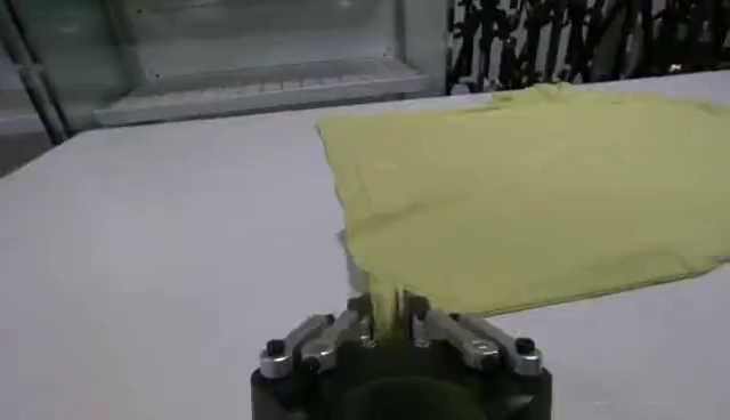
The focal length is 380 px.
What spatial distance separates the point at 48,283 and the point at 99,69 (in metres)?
1.088

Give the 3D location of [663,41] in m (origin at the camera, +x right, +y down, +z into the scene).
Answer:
(0.987, -0.575, 1.241)

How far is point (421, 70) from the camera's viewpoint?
1135 mm

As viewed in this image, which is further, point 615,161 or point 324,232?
point 615,161

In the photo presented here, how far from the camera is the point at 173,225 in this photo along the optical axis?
0.314 m

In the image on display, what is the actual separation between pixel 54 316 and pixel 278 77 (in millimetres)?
1032

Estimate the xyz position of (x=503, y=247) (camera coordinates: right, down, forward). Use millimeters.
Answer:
(93, 22, 256)

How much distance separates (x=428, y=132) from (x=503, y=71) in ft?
2.718

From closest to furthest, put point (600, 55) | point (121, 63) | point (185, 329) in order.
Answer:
point (185, 329)
point (121, 63)
point (600, 55)

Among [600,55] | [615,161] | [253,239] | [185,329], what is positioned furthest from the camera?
[600,55]

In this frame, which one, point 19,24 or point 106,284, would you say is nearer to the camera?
point 106,284

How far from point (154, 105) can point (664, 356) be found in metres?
1.093

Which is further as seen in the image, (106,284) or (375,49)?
(375,49)

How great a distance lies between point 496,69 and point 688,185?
95.8 cm

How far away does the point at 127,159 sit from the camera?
1.474 ft

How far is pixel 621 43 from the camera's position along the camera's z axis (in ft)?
4.320

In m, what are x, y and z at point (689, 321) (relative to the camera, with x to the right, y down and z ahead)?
(0.179, 0.059, 0.207)

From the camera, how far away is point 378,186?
352 millimetres

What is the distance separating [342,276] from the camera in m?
0.248

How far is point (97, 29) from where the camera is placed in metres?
1.088

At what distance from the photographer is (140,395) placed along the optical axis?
0.596 feet

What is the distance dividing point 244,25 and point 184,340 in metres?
1.297

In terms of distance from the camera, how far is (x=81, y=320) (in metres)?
0.226
